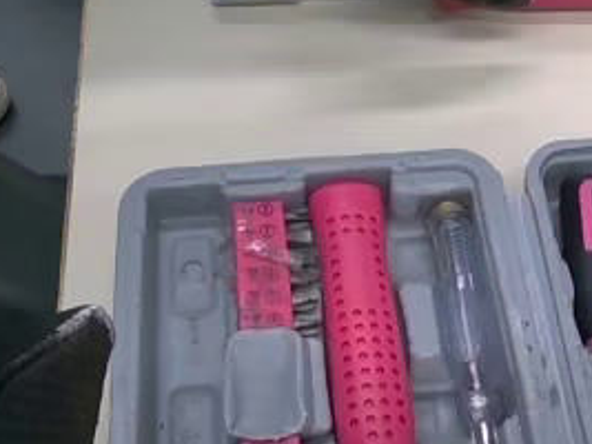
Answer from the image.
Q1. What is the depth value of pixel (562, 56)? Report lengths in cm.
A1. 32.5 centimetres

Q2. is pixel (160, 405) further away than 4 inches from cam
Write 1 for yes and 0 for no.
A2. 1

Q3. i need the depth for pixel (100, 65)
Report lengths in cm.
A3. 34.0 centimetres

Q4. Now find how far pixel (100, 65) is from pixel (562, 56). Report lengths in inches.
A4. 6.9 inches

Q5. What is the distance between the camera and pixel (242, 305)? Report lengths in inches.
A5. 10.1 inches

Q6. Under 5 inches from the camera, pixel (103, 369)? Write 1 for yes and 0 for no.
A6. 1

